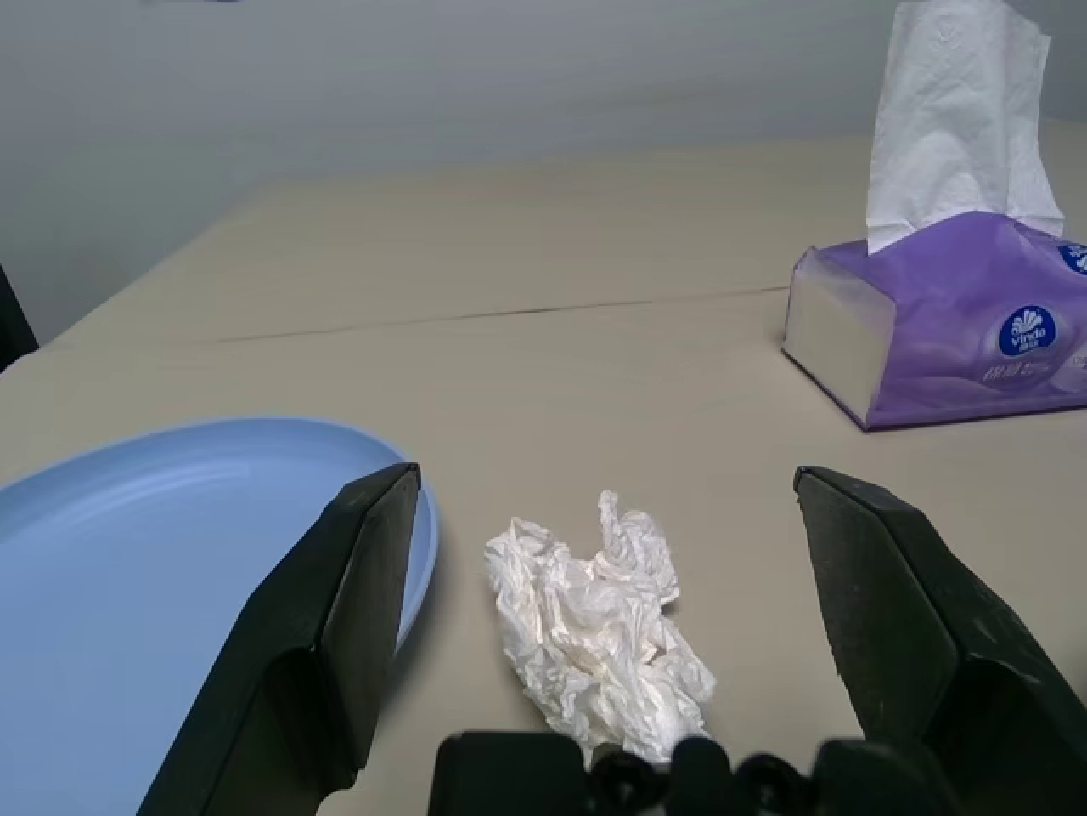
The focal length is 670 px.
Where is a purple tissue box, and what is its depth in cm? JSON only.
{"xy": [953, 323], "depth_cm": 27.0}
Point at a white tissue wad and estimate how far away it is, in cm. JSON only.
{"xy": [608, 670], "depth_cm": 16.2}
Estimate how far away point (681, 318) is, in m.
0.42
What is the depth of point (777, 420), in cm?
30.9
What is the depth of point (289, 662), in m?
0.07
